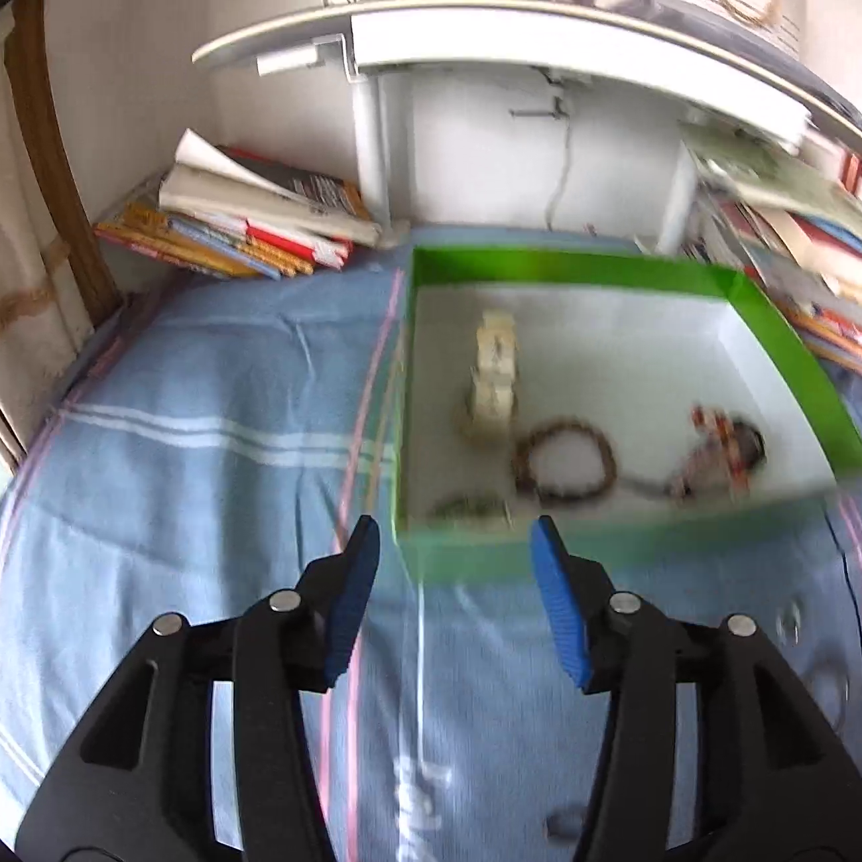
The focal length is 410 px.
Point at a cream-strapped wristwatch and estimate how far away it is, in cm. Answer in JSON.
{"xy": [494, 372], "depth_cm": 20.7}
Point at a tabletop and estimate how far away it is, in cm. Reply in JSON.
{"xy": [201, 425], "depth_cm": 25.4}
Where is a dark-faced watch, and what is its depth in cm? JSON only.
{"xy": [748, 441], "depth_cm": 20.6}
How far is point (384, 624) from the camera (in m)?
0.18
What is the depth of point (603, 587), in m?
0.08
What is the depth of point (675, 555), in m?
0.18
